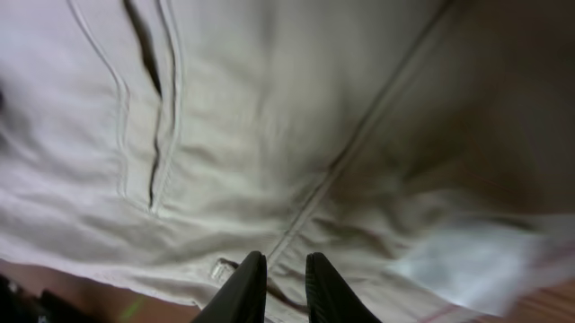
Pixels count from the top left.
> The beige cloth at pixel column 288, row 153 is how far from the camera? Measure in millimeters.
130 mm
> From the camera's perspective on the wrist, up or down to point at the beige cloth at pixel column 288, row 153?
Up
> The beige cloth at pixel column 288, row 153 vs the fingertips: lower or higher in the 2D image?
Higher
